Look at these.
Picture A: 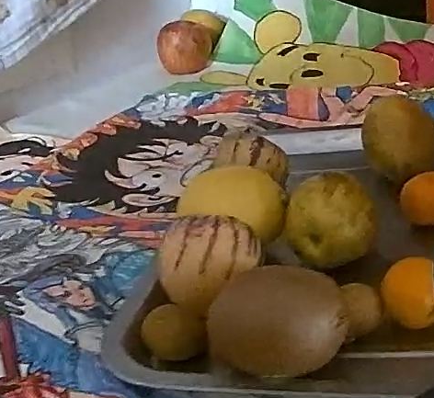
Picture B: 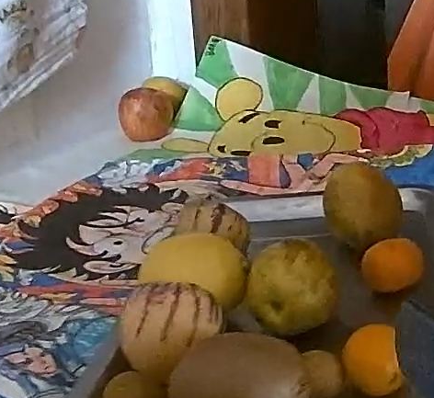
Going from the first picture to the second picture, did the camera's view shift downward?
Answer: no
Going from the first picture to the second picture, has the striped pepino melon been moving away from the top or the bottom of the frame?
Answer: the top
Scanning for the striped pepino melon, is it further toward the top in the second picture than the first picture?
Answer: no
